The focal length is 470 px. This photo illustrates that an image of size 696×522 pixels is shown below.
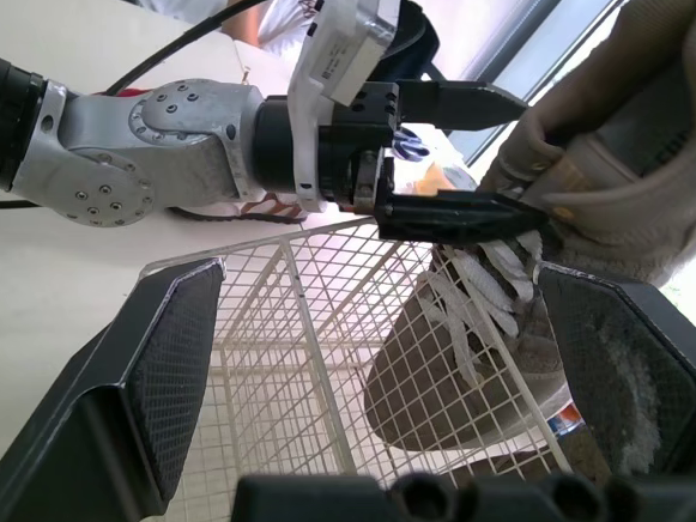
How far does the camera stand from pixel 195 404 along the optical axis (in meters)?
0.081

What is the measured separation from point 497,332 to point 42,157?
8.63 inches

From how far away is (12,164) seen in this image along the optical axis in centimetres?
20.3

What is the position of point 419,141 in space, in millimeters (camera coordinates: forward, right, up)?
(769, 116, 196)

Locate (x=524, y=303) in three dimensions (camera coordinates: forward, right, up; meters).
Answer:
(0.207, 0.077, -0.018)

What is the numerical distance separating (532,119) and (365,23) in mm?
85

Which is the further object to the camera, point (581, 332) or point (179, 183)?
point (179, 183)

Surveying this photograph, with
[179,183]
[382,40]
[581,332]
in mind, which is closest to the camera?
[581,332]

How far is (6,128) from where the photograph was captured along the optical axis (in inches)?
7.74

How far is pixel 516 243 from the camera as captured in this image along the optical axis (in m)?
0.209

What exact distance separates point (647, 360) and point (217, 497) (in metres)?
0.281

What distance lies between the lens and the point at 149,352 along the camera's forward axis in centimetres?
6.4

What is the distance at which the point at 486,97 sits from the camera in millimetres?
243

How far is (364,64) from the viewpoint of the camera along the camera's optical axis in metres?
0.174

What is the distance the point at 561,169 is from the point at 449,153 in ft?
2.165

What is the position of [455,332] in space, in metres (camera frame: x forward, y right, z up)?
(0.235, 0.053, -0.035)

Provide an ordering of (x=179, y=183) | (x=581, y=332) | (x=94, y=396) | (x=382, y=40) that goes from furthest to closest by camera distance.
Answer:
1. (x=179, y=183)
2. (x=382, y=40)
3. (x=581, y=332)
4. (x=94, y=396)

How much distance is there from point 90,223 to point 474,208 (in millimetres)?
191

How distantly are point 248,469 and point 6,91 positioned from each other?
0.247 meters

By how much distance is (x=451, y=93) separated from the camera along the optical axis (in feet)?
0.805

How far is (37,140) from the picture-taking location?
0.201 metres

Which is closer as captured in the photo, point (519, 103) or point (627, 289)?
point (627, 289)
